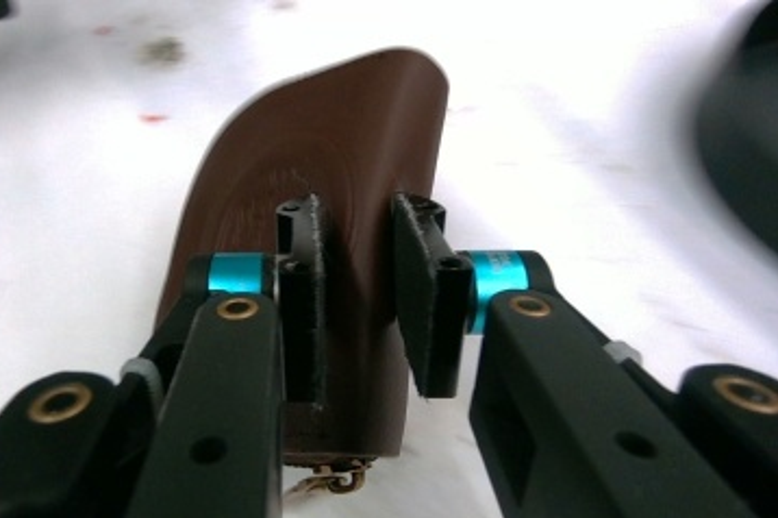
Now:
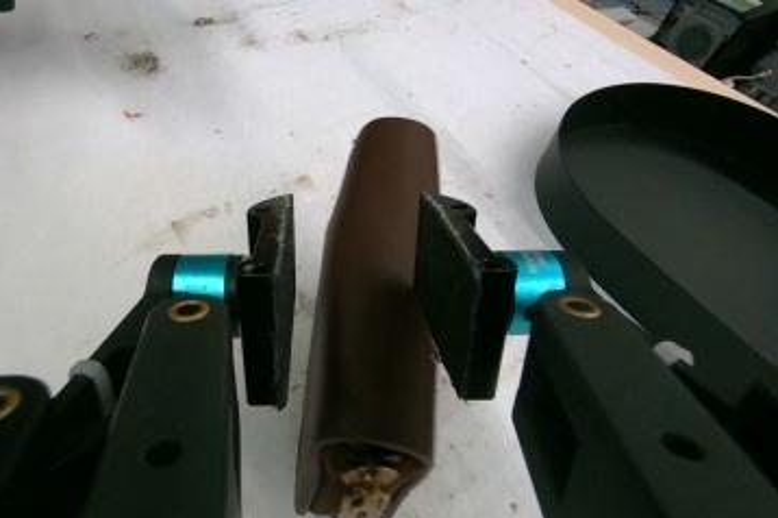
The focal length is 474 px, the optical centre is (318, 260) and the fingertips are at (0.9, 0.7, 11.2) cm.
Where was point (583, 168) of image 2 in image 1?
[768, 102]
